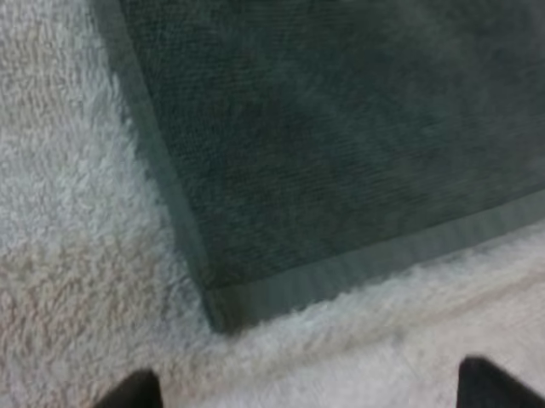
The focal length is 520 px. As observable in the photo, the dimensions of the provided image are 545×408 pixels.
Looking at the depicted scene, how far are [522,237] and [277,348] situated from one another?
0.132m

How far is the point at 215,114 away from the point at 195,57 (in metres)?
0.020

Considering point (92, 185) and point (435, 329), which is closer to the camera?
point (92, 185)

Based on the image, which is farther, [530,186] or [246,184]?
[530,186]

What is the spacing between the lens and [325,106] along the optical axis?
7.82 inches

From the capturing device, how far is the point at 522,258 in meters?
0.243

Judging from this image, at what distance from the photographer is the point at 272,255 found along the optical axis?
18.7cm

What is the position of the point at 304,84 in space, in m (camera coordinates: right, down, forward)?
(0.008, -0.048, 0.195)

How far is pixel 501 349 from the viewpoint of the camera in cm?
23.8

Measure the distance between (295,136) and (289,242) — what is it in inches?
1.56

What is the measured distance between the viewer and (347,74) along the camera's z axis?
204 mm

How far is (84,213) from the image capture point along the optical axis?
15.9 centimetres

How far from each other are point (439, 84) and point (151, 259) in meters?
0.143

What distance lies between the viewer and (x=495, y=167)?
9.35 inches

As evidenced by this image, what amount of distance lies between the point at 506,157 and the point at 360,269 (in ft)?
0.309

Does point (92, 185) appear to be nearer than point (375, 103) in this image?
Yes

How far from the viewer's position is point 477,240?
23.1 centimetres

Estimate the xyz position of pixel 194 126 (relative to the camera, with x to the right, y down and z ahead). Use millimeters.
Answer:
(-30, -29, 175)

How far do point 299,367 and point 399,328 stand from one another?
47mm

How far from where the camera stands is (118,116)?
16.4 cm

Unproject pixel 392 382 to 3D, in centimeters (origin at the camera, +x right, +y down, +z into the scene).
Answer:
(4.4, 6.8, 21.0)
